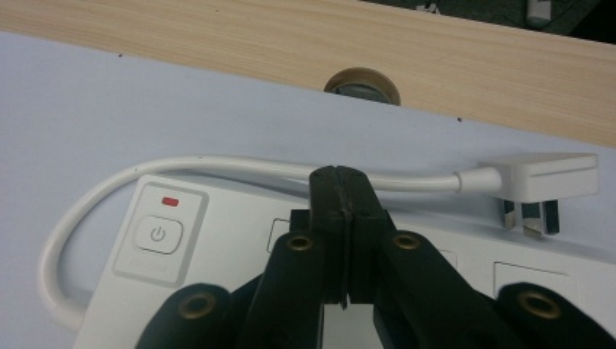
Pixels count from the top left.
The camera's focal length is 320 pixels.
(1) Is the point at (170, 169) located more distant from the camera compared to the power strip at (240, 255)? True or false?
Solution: True
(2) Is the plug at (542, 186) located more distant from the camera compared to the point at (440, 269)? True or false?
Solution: True
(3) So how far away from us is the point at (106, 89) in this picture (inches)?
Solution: 7.1
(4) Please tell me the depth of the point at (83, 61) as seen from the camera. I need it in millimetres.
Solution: 187
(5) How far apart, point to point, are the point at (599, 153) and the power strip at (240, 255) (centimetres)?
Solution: 18.8
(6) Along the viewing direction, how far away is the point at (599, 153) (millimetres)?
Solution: 163
